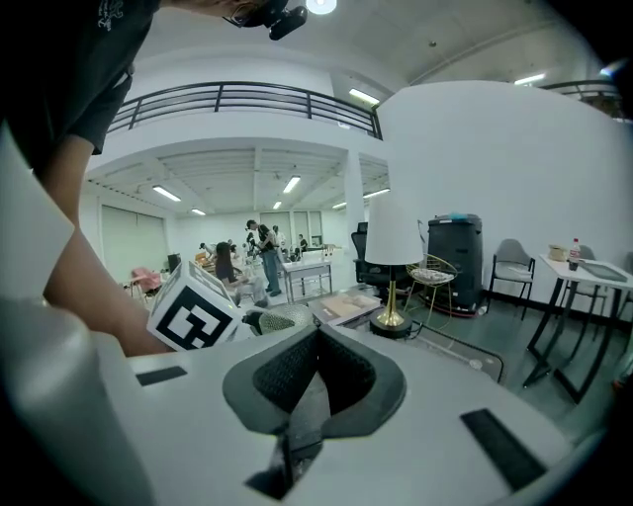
Guess how far the spot at (391, 287) is from the lens. Answer in meters.
0.40 meters
dist the spot at (226, 206) to the spot at (255, 190)? Answer in meters.
1.75 meters
What's the depth to the spot at (226, 146)? Answer in meters.
1.72 meters
